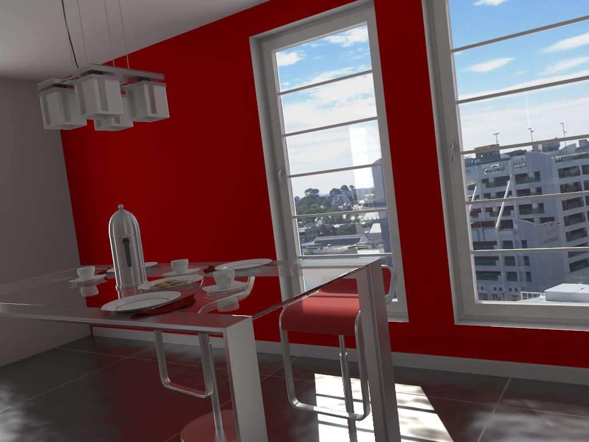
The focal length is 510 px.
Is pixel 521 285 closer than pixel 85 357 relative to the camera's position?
Yes

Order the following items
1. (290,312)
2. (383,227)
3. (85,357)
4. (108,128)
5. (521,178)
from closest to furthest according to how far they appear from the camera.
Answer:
1. (108,128)
2. (290,312)
3. (521,178)
4. (383,227)
5. (85,357)

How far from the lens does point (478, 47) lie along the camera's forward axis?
3.02 m

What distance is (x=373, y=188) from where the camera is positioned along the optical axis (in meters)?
3.50

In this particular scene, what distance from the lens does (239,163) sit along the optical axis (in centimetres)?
395

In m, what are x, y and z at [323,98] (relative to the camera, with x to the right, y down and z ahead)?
(0.21, -0.87, 3.62)

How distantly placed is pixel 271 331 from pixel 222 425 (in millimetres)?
1221

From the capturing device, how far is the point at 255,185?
389 centimetres

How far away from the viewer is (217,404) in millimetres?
2786

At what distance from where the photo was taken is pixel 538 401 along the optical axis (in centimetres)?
268

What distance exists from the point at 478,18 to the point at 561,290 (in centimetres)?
165

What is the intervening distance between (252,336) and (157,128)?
11.8 ft

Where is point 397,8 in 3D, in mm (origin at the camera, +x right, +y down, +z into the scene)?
(630, -1300, 3128)

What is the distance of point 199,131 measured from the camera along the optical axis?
13.6 feet

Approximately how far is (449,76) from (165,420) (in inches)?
105

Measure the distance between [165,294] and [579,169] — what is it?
241 cm

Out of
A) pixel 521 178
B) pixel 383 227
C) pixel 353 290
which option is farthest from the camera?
pixel 383 227

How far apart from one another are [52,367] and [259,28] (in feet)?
10.7

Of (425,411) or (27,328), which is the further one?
(27,328)

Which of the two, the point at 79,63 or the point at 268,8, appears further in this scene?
the point at 79,63

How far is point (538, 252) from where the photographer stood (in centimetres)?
298

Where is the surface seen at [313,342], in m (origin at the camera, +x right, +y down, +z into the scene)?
(0.14, 0.90, 3.78)

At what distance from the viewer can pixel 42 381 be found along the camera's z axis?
13.1 ft
